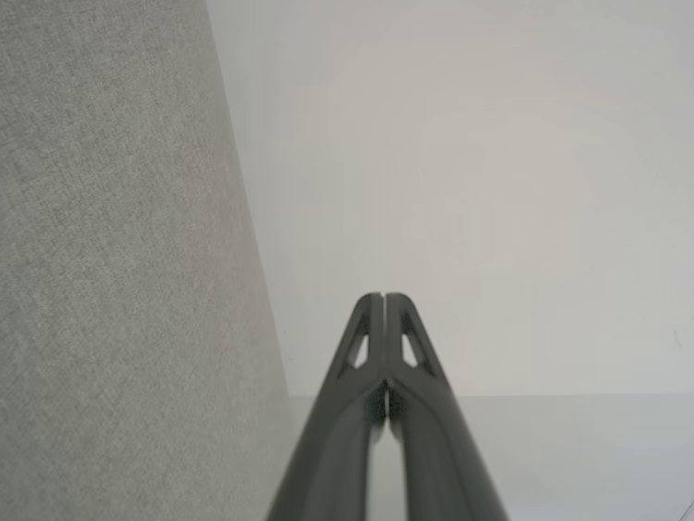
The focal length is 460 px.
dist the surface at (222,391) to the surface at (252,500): 13.5 centimeters
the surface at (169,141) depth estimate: 27.8 centimeters
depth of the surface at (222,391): 35.8 centimeters
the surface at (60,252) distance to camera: 19.4 centimeters
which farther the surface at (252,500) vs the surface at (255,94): the surface at (255,94)
